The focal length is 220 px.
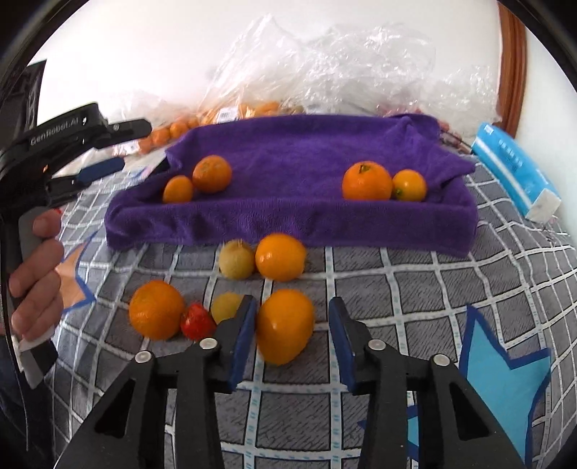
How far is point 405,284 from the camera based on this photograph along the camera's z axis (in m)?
0.139

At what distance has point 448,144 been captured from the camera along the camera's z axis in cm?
26.6

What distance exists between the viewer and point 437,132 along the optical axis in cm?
25.2

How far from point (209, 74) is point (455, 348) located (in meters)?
0.583

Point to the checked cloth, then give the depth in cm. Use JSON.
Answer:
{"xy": [451, 289], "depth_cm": 13.1}

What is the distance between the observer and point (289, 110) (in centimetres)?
30.5

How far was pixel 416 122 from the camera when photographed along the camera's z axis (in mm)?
255

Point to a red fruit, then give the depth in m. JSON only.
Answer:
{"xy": [197, 321], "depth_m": 0.115}

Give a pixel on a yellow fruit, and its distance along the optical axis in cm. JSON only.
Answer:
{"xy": [236, 260], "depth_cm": 14.2}

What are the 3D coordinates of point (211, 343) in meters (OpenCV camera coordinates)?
(-0.030, 0.037, 0.074)

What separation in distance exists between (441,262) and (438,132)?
0.239 m

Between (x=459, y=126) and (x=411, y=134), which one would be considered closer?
(x=411, y=134)

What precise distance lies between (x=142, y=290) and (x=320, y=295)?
0.119 meters

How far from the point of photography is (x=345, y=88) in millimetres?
271

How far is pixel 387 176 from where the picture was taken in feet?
0.537

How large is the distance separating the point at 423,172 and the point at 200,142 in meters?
0.304

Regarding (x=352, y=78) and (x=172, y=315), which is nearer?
(x=172, y=315)

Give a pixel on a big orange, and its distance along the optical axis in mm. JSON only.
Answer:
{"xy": [285, 327], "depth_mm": 100}

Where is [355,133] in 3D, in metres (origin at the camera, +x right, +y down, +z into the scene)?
(0.089, -0.159, 0.276)

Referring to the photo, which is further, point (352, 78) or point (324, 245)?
point (352, 78)

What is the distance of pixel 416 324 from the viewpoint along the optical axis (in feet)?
0.391
